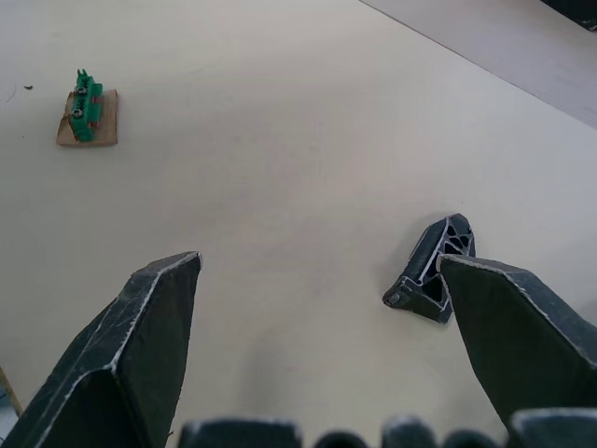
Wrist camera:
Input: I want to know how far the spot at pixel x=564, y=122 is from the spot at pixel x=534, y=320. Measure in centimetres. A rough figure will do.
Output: 28 cm
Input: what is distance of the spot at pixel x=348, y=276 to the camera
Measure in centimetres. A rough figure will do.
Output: 17 cm
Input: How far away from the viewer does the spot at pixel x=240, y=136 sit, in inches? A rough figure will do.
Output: 8 in
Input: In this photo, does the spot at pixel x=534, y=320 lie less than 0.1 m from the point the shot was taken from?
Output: yes
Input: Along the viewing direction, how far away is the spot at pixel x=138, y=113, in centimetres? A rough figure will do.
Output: 22 cm
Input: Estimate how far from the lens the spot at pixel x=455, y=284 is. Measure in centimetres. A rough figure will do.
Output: 10 cm
